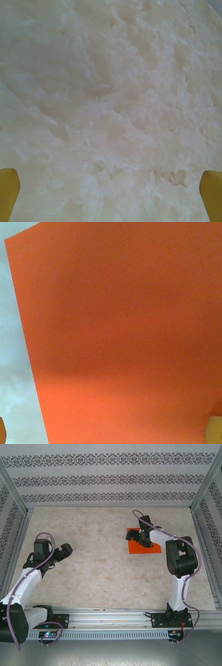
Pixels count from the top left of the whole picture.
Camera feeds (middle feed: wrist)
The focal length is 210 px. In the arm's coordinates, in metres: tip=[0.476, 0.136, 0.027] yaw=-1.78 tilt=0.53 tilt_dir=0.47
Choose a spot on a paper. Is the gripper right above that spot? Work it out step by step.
Paper: at (137, 342)
Going straight down, the gripper lands at: (115, 417)
Gap right in the picture ≈ 0.011 m
Gap up in the picture ≈ 0.038 m
Picture right, in the arm's axes = (cos(yaw), sin(yaw)) = (cos(-1.78), sin(-1.78)) = (-0.208, -0.978)
Picture up, in the arm's axes = (-sin(yaw), cos(yaw)) = (0.978, -0.208)
Move = gap right × picture right + gap up × picture up = 0.011 × (-0.208, -0.978) + 0.038 × (0.978, -0.208) = (0.035, -0.019) m
New position = tip + move = (0.476, 0.136) + (0.035, -0.019) = (0.511, 0.117) m
Distance to move = √(0.035² + (-0.019)²) = 0.040 m
Lined up (within 0.02 m)? 0.040 ≥ 0.02, so no
